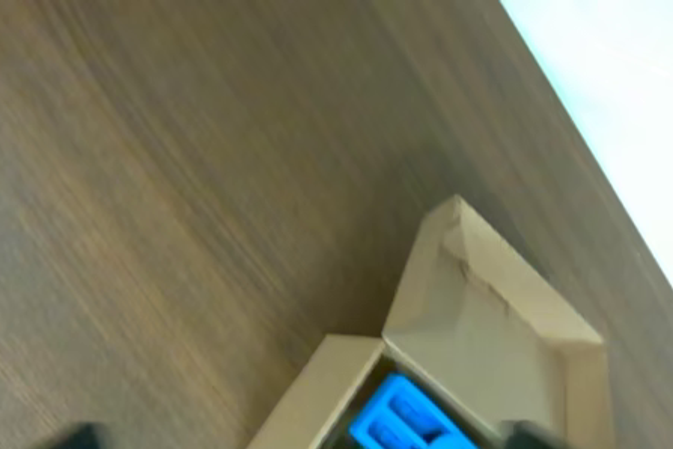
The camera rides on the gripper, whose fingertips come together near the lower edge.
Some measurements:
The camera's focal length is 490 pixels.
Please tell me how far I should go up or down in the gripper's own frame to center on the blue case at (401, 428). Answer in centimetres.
16.8 down
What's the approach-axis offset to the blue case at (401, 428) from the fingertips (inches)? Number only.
7.1
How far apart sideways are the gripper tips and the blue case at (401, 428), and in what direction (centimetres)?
6.2 to the right
